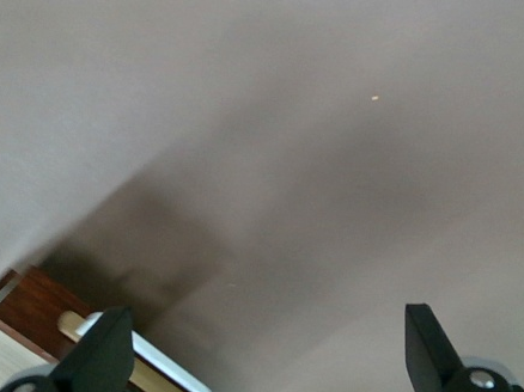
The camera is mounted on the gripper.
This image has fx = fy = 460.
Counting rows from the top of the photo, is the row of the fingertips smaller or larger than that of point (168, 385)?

The row number is smaller for the fingertips.

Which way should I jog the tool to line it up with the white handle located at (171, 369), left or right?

Should be left.

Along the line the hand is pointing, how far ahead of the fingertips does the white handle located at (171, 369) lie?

Around 307 mm to go.

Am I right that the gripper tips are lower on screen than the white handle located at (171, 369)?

No.

